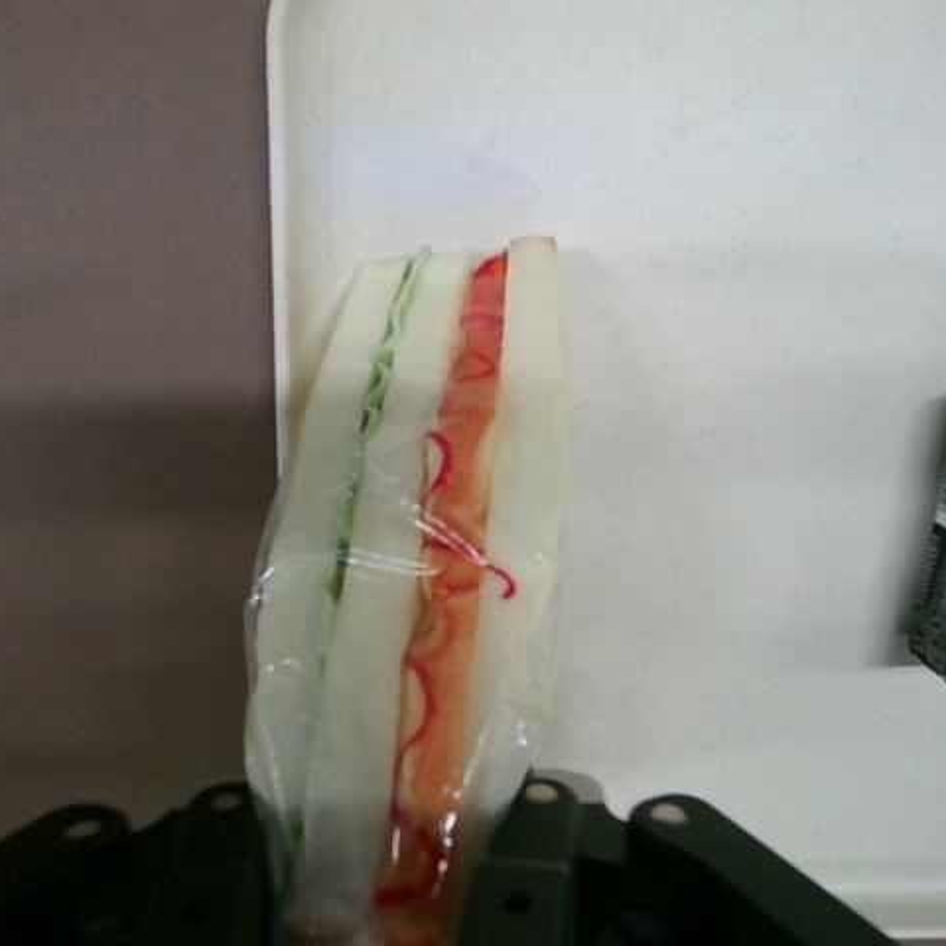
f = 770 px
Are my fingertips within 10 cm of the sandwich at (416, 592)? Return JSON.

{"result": true}

